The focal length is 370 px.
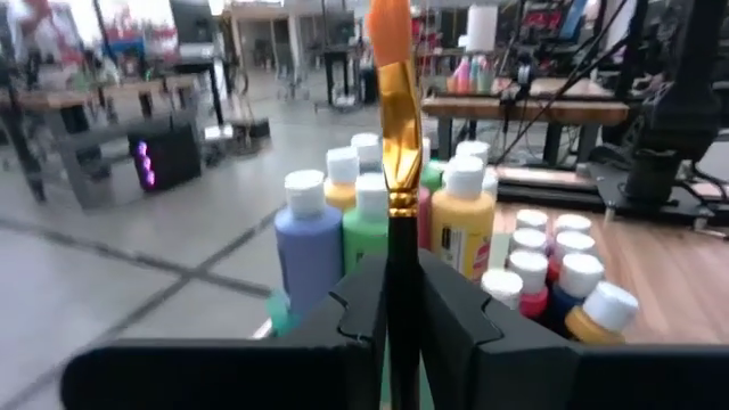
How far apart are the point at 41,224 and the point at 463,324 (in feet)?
10.845

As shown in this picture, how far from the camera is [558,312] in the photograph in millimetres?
271

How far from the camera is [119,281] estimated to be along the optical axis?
1.863 metres

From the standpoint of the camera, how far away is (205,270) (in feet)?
6.333

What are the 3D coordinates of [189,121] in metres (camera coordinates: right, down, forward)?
(-1.491, -0.730, 3.088)

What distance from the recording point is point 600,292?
0.770 feet

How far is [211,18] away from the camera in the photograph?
11.209ft

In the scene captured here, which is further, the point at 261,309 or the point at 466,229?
the point at 261,309

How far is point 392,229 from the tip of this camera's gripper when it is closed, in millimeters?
22

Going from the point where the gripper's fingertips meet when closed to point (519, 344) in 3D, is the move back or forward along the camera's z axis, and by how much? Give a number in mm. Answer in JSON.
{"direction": "back", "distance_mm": 52}

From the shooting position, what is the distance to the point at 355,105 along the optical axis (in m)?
5.762

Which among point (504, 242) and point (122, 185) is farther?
point (122, 185)

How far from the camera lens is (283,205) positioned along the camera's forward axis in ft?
8.673

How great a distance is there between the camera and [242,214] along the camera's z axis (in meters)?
2.535

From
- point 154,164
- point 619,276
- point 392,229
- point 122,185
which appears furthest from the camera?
point 122,185

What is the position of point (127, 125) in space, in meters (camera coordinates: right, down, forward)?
(-1.796, -0.616, 2.736)

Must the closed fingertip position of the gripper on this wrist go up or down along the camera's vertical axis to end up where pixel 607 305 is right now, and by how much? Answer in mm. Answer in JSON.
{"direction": "down", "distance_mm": 42}

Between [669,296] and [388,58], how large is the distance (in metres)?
0.442

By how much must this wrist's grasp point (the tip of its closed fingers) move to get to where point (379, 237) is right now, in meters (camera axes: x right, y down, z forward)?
(-0.002, 0.000, 0.134)

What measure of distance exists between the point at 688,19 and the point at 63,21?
3687 millimetres

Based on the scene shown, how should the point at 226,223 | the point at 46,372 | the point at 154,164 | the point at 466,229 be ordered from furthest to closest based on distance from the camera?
the point at 154,164 > the point at 226,223 > the point at 46,372 > the point at 466,229

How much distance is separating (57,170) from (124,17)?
170.7cm

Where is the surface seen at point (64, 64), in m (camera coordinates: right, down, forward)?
(-2.174, -1.033, 2.620)

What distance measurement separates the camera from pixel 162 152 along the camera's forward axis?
2832 mm

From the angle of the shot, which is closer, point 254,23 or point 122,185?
point 122,185

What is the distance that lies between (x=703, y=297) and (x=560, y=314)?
228mm

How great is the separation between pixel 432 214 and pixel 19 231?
10.319 feet
